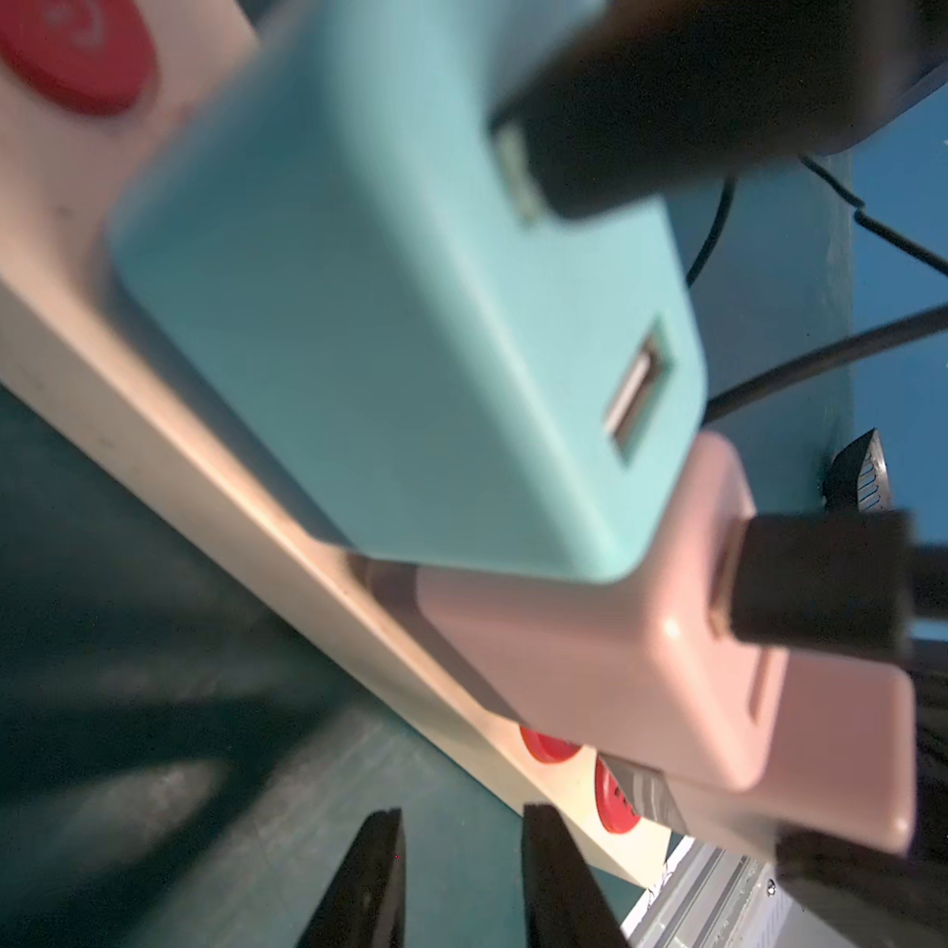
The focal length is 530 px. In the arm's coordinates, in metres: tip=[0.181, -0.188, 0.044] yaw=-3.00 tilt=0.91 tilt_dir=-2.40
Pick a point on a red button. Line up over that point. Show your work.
Red button: pixel (77, 47)
Going straight down, the gripper lands at: (354, 746)
Offset right in the picture ≈ -0.056 m
Offset up in the picture ≈ 0.096 m
Picture right, in the arm's axes = (cos(yaw), sin(yaw)) = (cos(-3.00), sin(-3.00)) = (-0.990, -0.141)
Picture up, in the arm's axes = (-sin(yaw), cos(yaw)) = (0.141, -0.990)
Move = offset right · picture right + offset up · picture up = -0.056 · (-0.990, -0.141) + 0.096 · (0.141, -0.990) = (0.069, -0.087) m
Goal = tip + move = (0.181, -0.188) + (0.069, -0.087) = (0.250, -0.275) m
Length of the move = √(0.069² + (-0.087)²) = 0.111 m
Lined up before moving (within 0.02 m)? 0.111 ≥ 0.02, so no
